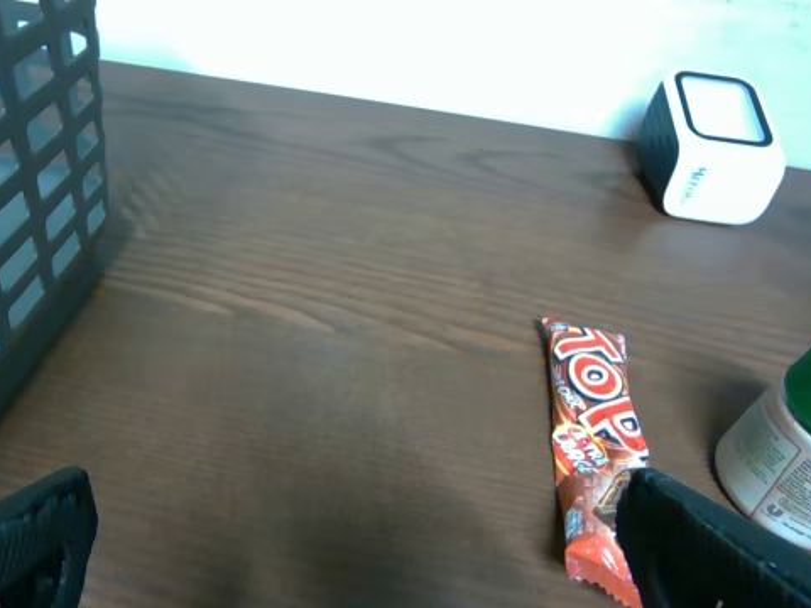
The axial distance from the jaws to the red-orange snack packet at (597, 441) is 14.1 cm.
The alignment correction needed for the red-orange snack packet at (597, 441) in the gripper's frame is 12.1 cm right and 10.6 cm down.
